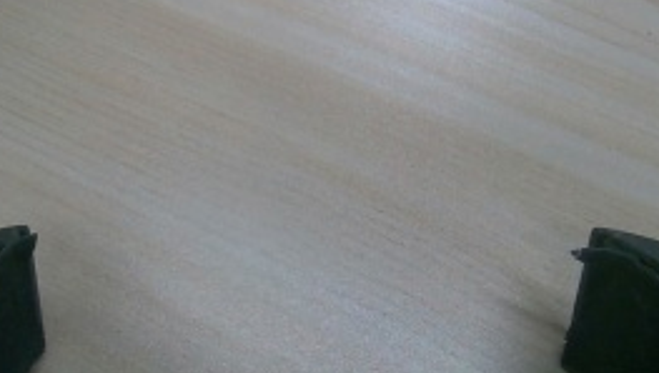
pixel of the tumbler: Tumbler not found
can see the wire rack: No
